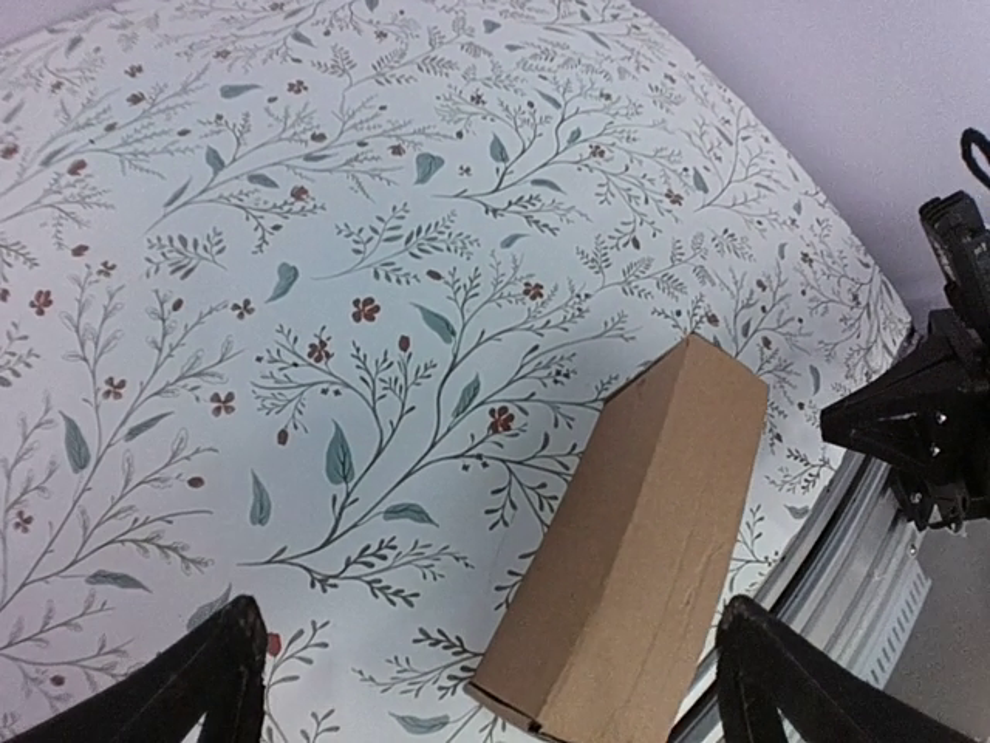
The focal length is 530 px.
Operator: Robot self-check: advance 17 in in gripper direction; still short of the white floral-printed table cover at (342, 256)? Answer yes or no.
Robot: no
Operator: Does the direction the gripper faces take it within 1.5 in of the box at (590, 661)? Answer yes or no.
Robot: no
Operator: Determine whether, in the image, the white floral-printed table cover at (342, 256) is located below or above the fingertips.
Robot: above
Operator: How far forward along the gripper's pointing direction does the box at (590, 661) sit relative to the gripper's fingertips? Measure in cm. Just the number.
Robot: 3.8
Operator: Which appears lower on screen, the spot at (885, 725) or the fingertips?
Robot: the spot at (885, 725)
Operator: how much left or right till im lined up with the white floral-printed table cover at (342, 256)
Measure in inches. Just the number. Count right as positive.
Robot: -3.4
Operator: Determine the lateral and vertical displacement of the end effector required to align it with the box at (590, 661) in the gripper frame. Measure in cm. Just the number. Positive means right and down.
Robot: 3.3, 7.1
